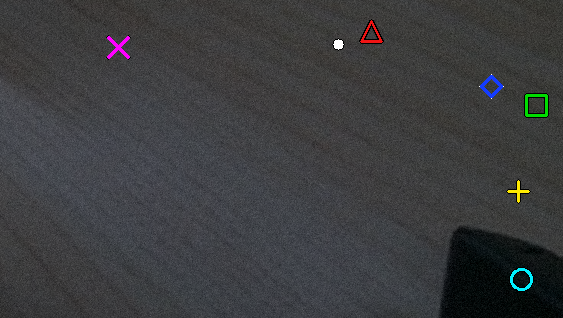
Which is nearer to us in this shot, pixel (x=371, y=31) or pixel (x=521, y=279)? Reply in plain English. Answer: Pixel (x=521, y=279), it seems.
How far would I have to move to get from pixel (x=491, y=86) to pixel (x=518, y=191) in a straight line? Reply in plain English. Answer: roughly 2.4 cm
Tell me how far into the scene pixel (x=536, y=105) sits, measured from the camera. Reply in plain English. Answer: Approximately 14.2 cm.
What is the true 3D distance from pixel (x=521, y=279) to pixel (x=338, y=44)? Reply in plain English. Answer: Around 7.5 cm, point to point.
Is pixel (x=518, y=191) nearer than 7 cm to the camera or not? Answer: No.
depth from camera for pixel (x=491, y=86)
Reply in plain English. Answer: I'd say 14.3 cm.
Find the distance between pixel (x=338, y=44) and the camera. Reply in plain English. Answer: 14.3 cm or so.
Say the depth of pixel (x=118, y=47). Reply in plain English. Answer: The camera is 13.3 cm from pixel (x=118, y=47).
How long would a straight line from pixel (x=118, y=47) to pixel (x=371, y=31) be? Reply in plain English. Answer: I get 5.2 cm.
